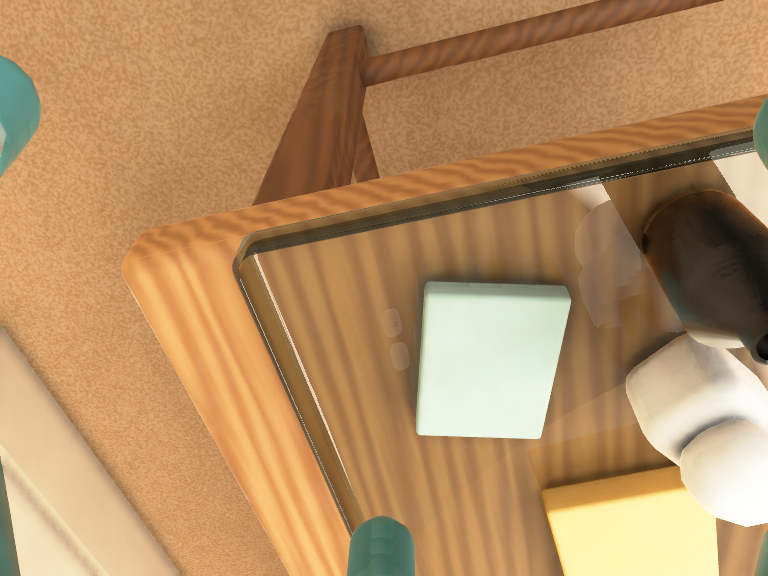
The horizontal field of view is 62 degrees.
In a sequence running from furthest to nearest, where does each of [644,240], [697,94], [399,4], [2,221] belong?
1. [2,221]
2. [697,94]
3. [399,4]
4. [644,240]

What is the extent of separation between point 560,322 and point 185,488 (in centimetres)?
147.9

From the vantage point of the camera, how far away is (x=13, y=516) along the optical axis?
1311mm

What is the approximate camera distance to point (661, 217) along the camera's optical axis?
0.324 meters

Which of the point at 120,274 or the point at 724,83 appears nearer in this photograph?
the point at 724,83

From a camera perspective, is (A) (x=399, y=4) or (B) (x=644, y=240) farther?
(A) (x=399, y=4)

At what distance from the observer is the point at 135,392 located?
1.434m

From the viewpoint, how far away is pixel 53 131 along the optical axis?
1.097 metres

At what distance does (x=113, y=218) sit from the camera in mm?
1188

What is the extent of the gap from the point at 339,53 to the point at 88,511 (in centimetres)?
122.9

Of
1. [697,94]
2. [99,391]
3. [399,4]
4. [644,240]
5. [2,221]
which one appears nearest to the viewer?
[644,240]

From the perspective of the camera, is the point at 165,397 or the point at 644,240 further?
the point at 165,397

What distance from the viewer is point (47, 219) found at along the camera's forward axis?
119.3cm

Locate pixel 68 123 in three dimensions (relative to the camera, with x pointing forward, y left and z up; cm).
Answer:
(108.8, 53.8, 28.1)

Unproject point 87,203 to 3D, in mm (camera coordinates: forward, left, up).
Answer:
(1172, 545, 155)

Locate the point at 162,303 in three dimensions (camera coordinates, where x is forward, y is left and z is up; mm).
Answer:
(379, 131, -9)

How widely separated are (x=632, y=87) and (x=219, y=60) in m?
0.666

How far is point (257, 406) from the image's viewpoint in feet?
1.390

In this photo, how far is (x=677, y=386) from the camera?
34.5cm

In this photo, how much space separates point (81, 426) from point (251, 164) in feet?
2.676

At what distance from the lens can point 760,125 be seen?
0.109m

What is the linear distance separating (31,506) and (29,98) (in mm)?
1518

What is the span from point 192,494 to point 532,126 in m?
1.220
